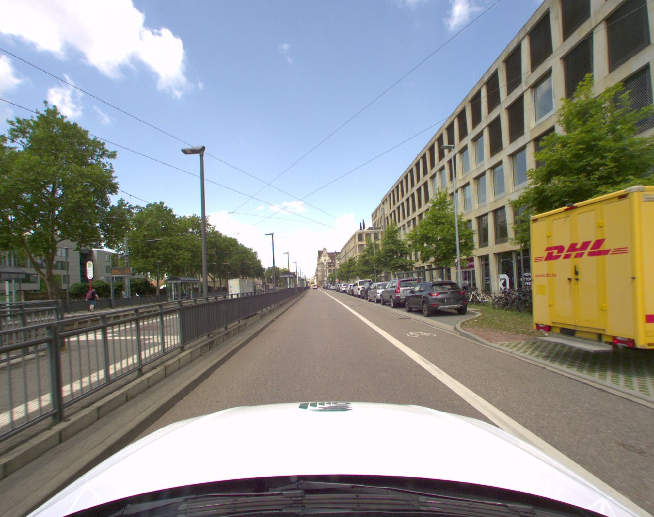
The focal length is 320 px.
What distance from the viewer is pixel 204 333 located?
7.16 meters

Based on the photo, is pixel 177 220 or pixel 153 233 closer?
pixel 153 233

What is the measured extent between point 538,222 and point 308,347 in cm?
541

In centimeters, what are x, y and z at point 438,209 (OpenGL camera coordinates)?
(800, 345, -2344)

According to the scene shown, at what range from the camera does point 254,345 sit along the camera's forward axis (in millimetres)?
7403

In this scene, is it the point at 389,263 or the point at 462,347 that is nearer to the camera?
the point at 462,347

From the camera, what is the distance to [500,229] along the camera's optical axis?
28.0 metres

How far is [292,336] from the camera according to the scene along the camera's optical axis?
869 centimetres

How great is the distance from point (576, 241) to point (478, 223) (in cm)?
2741

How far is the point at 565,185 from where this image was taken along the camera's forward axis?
10.0 m

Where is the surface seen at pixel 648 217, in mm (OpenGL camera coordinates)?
(4648, 576, -4759)

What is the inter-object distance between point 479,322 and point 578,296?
4.93 meters

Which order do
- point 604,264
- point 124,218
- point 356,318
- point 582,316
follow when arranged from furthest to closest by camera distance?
point 124,218 → point 356,318 → point 582,316 → point 604,264

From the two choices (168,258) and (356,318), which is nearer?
(356,318)

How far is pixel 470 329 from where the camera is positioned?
30.3 ft

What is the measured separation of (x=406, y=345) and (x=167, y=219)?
52.6 metres

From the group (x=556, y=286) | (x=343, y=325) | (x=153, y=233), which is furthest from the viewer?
(x=153, y=233)

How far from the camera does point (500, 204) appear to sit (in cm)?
2714

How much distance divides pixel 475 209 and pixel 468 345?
27245mm

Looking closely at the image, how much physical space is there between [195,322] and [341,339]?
3.63m

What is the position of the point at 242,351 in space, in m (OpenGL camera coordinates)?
(-1.85, -2.00, -6.70)

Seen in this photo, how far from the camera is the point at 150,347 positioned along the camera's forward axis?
18.4 feet

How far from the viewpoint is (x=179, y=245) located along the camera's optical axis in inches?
2019
